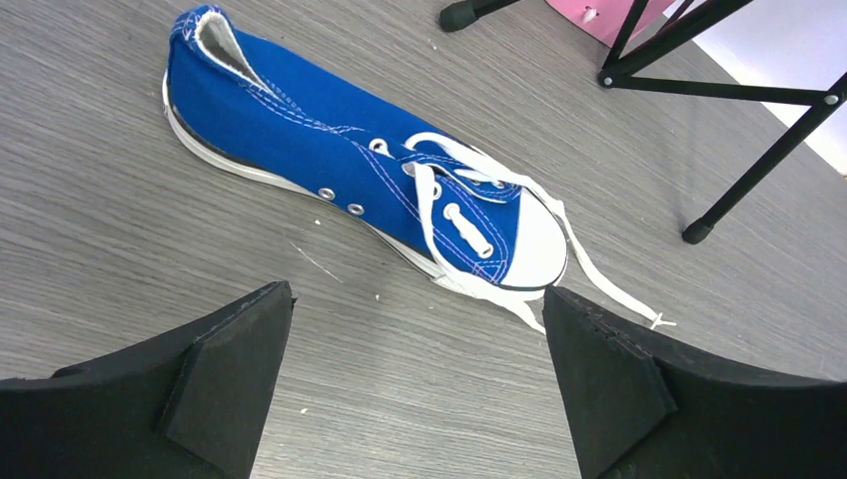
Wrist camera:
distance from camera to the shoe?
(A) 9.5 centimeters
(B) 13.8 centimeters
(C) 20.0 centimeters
C
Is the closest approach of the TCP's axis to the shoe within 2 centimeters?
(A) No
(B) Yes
A
